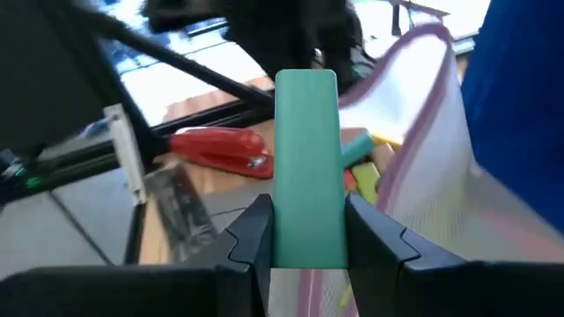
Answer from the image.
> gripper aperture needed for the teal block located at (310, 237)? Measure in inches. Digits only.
0.9
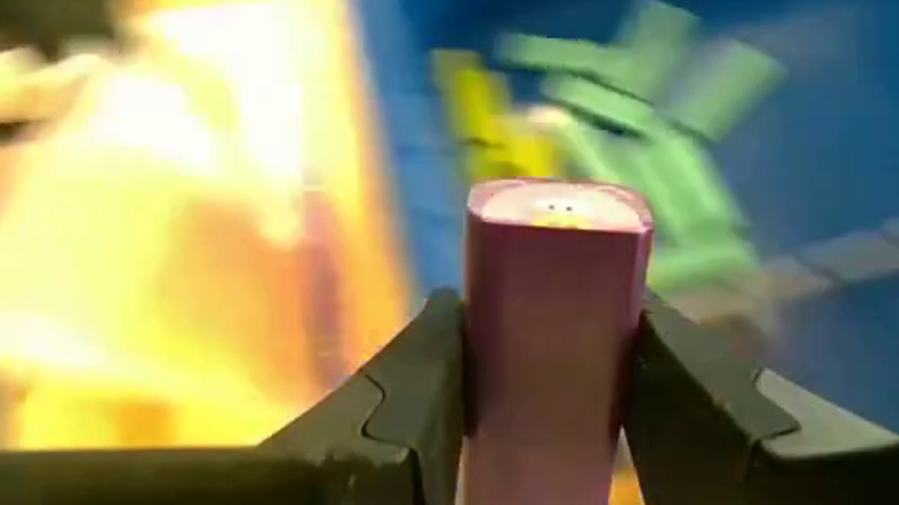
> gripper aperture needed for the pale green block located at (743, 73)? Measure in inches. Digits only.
1.8
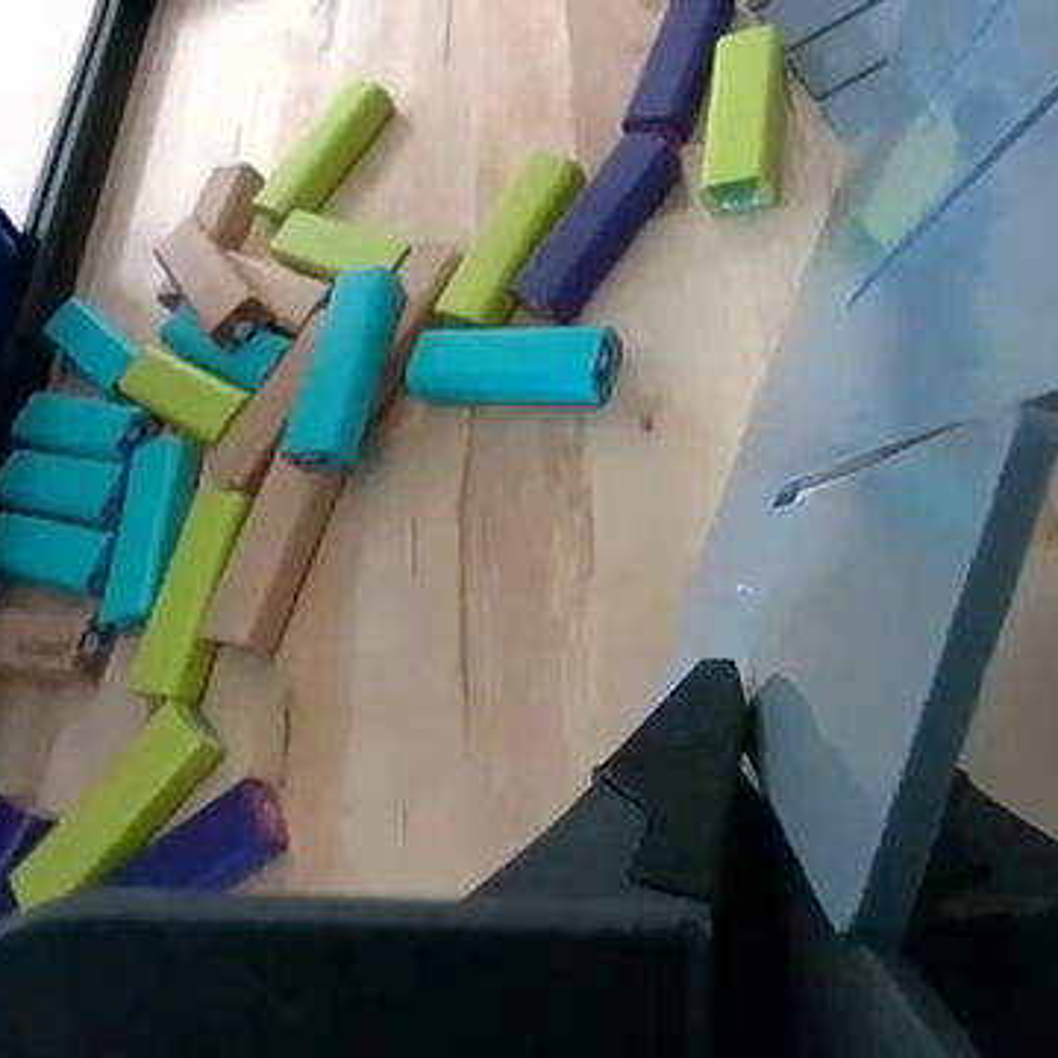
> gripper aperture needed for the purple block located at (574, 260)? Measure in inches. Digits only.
1.0
